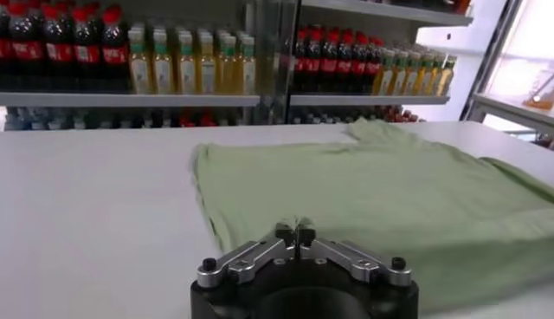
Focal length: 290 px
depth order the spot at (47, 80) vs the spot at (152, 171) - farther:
spot at (47, 80)
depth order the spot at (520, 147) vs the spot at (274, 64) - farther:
spot at (274, 64)
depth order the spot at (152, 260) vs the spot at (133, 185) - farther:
spot at (133, 185)
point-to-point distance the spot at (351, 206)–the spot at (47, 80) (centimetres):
96
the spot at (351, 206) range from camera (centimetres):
38
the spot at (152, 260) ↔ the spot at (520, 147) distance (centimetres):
81
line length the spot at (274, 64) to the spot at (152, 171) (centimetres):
68
